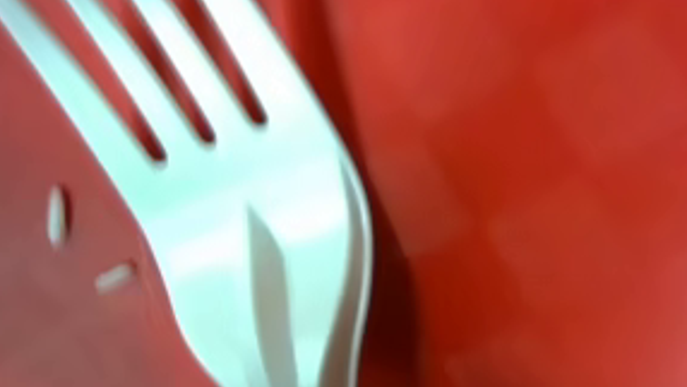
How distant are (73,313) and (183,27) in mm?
41

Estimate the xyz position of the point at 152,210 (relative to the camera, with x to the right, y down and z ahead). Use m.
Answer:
(-0.021, 0.002, 0.085)

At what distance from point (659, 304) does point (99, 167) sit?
0.213 feet

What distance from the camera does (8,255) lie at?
0.323 ft

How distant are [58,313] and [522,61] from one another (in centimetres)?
6.5

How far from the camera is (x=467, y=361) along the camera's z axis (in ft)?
0.294

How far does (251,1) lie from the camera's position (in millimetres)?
81

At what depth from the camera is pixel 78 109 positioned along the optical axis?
0.089 m

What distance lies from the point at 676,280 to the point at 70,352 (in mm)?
74

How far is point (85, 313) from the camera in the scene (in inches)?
3.89

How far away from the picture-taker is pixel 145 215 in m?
0.086

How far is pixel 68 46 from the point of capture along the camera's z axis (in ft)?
0.290

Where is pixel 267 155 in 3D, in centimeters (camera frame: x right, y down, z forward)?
(-0.8, -0.4, 8.2)

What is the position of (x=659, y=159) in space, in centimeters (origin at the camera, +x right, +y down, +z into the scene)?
(3.2, -0.3, 7.9)

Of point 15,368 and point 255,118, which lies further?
point 15,368

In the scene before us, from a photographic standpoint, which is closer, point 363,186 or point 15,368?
point 363,186

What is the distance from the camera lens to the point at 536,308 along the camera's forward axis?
0.282 feet

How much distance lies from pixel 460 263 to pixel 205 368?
35 millimetres

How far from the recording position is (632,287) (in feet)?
0.273
